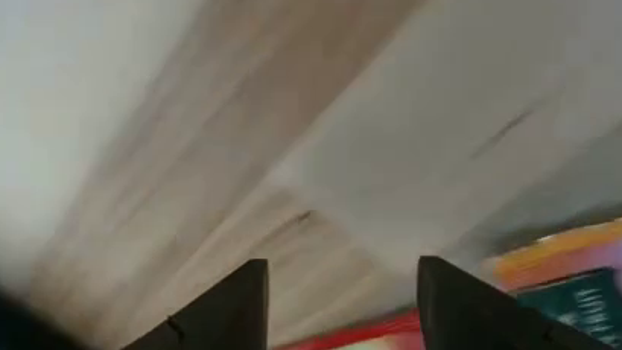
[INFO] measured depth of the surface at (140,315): 6.4in
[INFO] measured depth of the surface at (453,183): 4.4in
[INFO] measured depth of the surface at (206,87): 4.4in
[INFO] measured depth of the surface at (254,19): 4.0in
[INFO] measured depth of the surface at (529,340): 2.6in
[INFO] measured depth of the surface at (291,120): 4.4in
